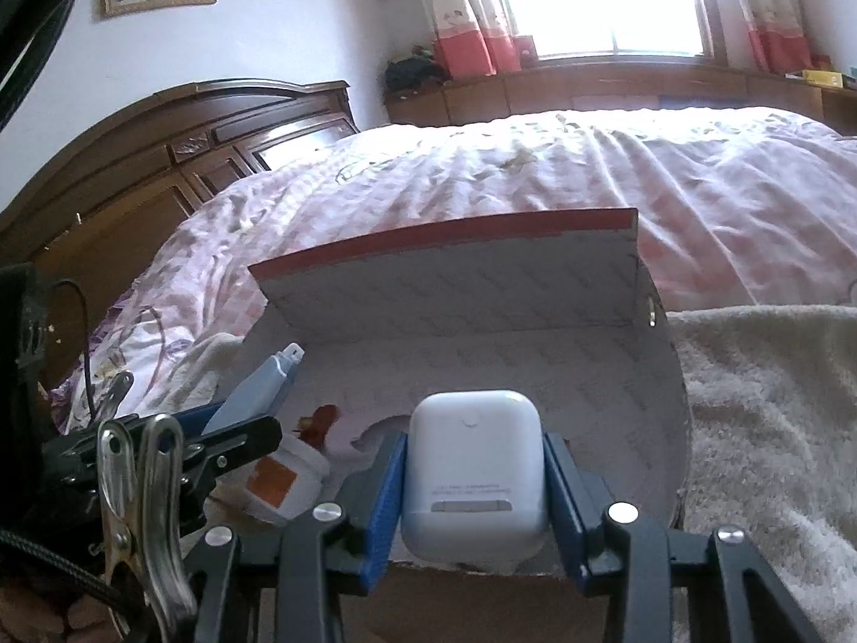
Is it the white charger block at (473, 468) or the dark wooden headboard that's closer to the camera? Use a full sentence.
Of the white charger block at (473, 468) and the dark wooden headboard, nearest the camera position is the white charger block.

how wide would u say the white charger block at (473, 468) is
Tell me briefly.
The white charger block at (473, 468) is roughly 40 millimetres across.

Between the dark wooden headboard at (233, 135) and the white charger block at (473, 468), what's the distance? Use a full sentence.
Going straight from the dark wooden headboard at (233, 135) to the white charger block at (473, 468) covers 1525 millimetres.

